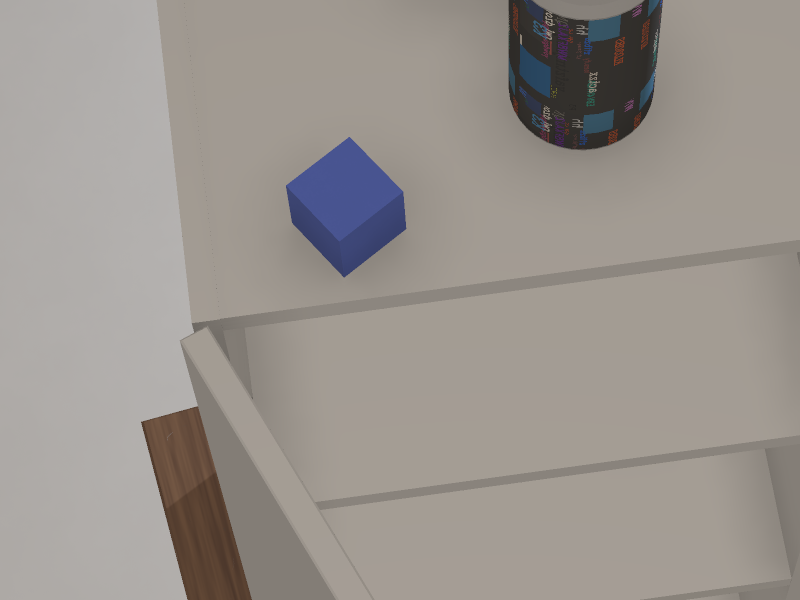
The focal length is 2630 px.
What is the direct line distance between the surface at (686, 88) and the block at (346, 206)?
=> The distance is about 17 centimetres.
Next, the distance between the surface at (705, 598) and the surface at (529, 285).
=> It comes to 73 centimetres.
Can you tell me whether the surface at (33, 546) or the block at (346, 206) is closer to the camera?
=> The block at (346, 206).
